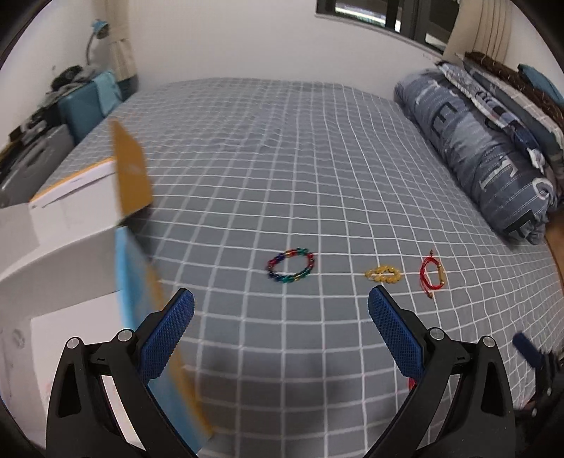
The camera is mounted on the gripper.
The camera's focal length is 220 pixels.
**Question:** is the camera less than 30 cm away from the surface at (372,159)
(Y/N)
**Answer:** N

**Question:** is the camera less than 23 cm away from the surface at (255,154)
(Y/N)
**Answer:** N

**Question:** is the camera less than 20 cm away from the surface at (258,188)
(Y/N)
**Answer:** N

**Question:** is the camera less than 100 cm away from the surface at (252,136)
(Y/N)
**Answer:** Y

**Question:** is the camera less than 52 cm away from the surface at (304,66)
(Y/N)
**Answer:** N

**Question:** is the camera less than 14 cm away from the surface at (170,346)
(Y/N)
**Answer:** Y

